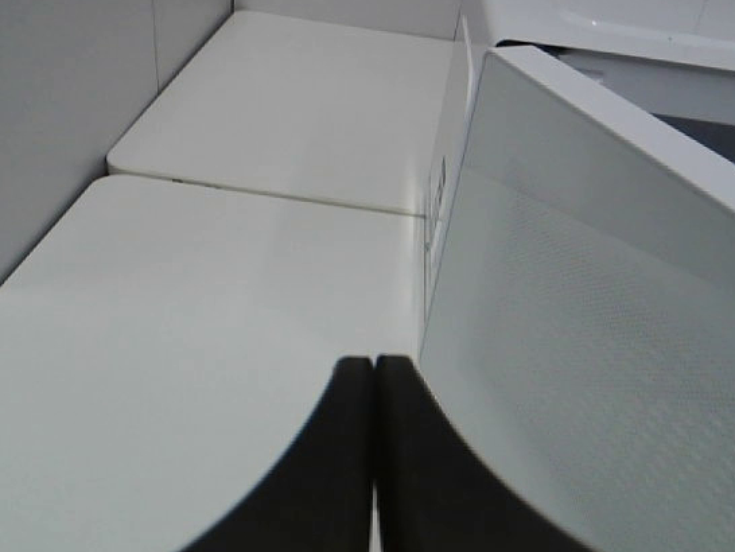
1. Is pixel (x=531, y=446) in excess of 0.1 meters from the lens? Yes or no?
yes
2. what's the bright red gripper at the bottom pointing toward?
gripper is black, not red
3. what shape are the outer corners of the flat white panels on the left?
rounded corners
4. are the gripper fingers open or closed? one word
closed
